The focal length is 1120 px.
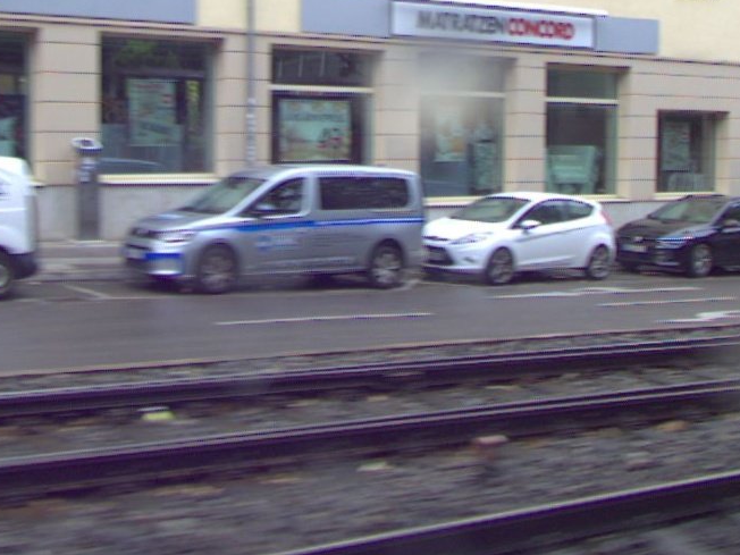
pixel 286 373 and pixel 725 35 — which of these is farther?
pixel 725 35

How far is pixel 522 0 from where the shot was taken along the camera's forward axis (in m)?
25.5

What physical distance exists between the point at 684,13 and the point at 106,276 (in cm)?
1916

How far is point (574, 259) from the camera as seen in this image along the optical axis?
68.0 ft

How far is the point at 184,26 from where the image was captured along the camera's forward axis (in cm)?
2070

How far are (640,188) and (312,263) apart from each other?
46.8ft

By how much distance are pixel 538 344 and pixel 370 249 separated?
7923 mm

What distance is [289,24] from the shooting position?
857 inches

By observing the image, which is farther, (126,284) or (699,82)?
(699,82)

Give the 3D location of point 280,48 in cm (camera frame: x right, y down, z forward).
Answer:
(-176, -429, 2151)

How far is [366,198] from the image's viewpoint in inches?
673

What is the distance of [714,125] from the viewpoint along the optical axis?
30.4 metres

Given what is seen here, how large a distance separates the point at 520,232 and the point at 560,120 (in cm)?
4915

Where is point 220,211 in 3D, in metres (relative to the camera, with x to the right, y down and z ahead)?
(-2.12, -0.89, 15.62)

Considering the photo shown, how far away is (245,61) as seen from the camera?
21.2 metres

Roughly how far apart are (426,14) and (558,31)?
13.3 feet

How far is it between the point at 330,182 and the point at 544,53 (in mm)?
11619

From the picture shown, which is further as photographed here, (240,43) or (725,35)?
(725,35)

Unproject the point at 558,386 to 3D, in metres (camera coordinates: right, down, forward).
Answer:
(1.18, 0.66, 7.44)

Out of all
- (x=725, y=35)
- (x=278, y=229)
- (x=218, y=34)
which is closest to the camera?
(x=278, y=229)

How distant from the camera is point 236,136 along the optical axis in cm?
2124

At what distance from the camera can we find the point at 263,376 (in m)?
7.82

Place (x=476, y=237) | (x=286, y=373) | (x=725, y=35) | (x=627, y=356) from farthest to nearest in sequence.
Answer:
(x=725, y=35)
(x=476, y=237)
(x=627, y=356)
(x=286, y=373)
